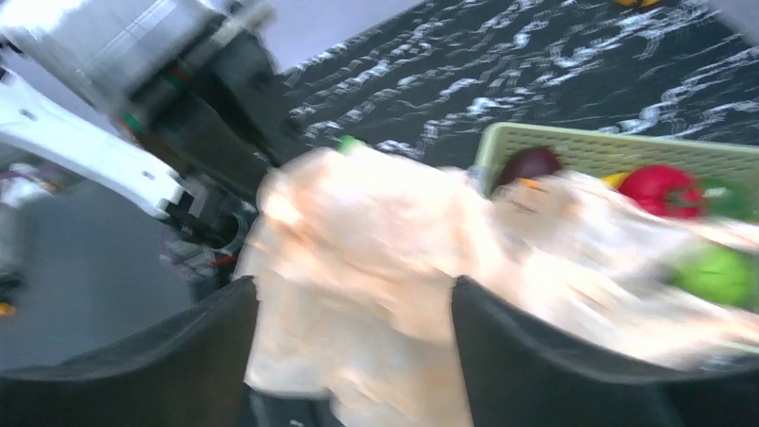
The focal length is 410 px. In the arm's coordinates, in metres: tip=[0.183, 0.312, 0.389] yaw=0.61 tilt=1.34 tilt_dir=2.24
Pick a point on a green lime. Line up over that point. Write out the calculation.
Green lime: pixel (715, 276)
Going straight down, the gripper lands at: (433, 386)
Offset right in the image ≈ 0.281 m
Offset up in the image ≈ 0.081 m
Image right, in the arm's axes = (cos(yaw), sin(yaw)) = (cos(0.61), sin(0.61)) = (0.820, 0.573)
Image up, in the arm's axes = (-sin(yaw), cos(yaw)) = (-0.573, 0.820)
Move = offset right · image right + offset up · image up = 0.281 · (0.820, 0.573) + 0.081 · (-0.573, 0.820) = (0.184, 0.227) m
Target = tip + move = (0.183, 0.312) + (0.184, 0.227) = (0.367, 0.539) m
Distance to move = √(0.184² + 0.227²) = 0.292 m
Already lined up (within 0.02 m)? 0.292 ≥ 0.02, so no
